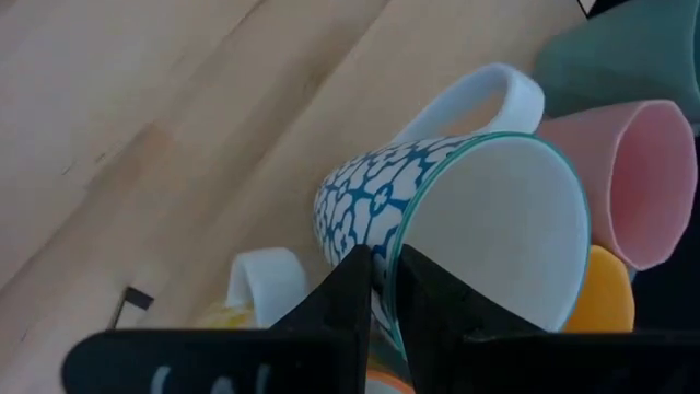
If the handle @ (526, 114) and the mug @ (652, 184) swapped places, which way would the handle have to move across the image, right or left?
Right

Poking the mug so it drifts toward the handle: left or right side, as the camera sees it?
Right

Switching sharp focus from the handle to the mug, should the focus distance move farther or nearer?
Farther

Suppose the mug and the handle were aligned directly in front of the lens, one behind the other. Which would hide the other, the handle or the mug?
The handle

